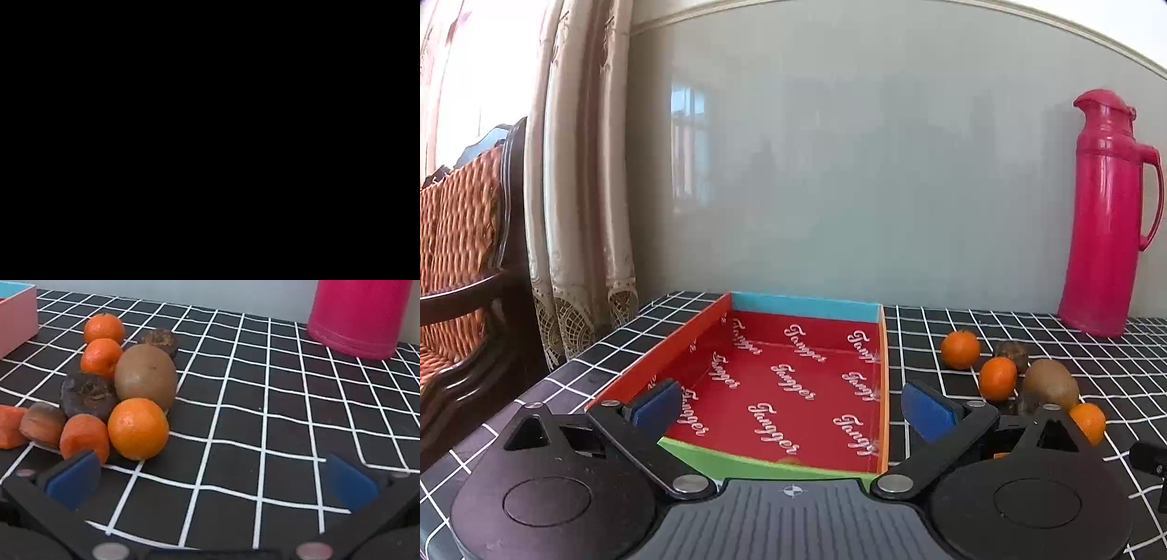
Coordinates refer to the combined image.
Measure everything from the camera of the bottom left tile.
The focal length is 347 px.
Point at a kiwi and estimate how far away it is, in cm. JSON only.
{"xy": [146, 376], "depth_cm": 24.2}
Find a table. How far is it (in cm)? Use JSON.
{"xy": [408, 427], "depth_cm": 29.0}
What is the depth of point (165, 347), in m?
0.33
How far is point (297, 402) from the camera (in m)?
0.31
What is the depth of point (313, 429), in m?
0.27
